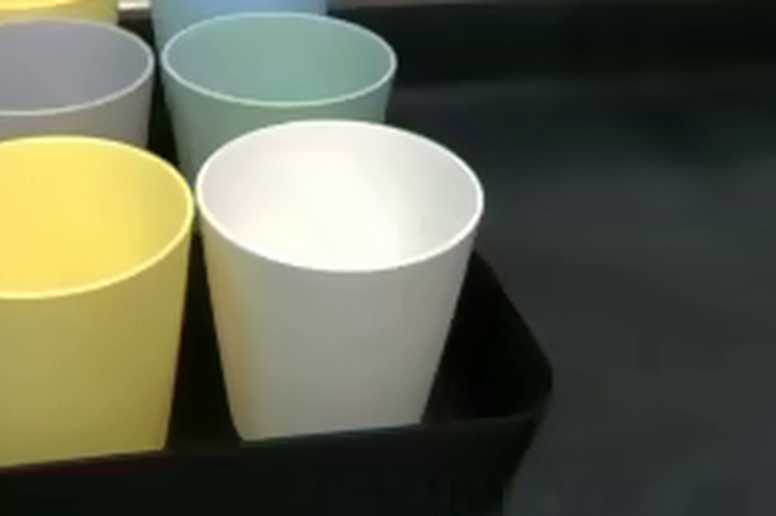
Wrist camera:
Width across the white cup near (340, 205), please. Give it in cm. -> I'd say 6.3 cm.
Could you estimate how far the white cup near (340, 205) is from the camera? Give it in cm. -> 31.6 cm.
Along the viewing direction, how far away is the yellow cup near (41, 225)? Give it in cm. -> Close to 29.3 cm.
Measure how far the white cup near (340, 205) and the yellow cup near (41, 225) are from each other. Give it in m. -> ~0.087 m
